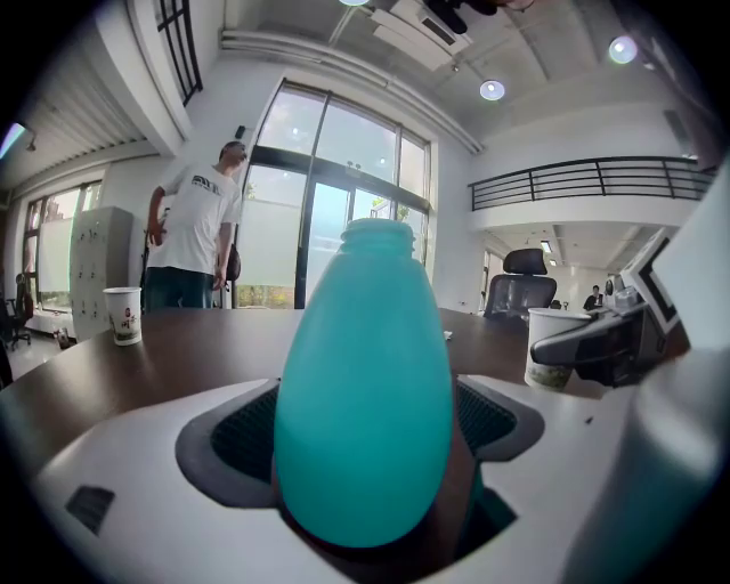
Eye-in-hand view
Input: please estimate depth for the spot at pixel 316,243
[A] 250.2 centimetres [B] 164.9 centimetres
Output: [A] 250.2 centimetres
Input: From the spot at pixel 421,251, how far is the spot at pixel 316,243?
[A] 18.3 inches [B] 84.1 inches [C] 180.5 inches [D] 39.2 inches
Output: [B] 84.1 inches
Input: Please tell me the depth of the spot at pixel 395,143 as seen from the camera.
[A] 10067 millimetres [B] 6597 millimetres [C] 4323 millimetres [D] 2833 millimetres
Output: [D] 2833 millimetres
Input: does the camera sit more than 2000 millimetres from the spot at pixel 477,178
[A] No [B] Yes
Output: [B] Yes
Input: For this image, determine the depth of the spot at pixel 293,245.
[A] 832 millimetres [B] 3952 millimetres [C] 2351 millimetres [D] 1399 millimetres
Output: [C] 2351 millimetres
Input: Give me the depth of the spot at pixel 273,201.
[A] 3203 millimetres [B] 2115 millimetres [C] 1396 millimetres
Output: [B] 2115 millimetres
